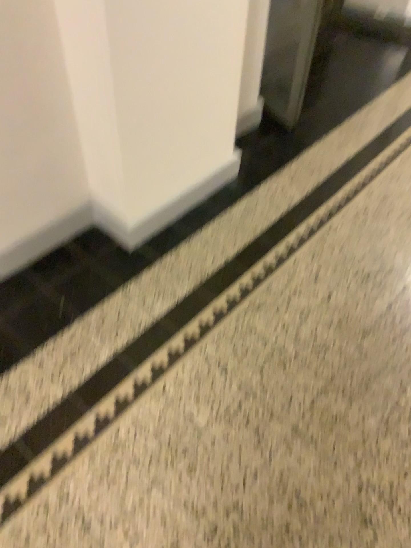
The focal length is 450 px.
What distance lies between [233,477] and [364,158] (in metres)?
1.65

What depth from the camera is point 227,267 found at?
6.32 ft

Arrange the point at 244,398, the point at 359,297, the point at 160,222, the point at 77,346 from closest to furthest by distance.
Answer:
the point at 244,398 < the point at 77,346 < the point at 359,297 < the point at 160,222

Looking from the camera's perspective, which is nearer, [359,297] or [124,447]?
[124,447]

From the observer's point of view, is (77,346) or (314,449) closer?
(314,449)

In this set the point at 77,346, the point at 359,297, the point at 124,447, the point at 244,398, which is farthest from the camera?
the point at 359,297

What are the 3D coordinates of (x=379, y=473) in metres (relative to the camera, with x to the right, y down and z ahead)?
(0.51, 0.60, 1.32)

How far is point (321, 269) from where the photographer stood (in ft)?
6.09

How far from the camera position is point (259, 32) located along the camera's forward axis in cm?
220

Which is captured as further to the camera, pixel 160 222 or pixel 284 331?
pixel 160 222

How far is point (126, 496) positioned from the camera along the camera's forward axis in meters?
1.34

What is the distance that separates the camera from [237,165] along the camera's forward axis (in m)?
2.14

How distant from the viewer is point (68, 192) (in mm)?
1795

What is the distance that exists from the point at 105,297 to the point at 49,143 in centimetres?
60

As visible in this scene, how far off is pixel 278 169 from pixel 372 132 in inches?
22.7

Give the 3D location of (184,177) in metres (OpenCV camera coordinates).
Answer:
(-0.09, -0.39, 1.93)

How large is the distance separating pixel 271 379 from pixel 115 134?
98cm

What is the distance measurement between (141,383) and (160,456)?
0.25 metres

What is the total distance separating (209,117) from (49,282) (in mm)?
927

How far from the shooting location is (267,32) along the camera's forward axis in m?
2.30

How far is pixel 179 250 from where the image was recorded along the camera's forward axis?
1944 mm

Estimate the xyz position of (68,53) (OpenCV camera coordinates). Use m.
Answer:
(-0.41, -0.65, 1.38)

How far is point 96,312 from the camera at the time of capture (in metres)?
1.73
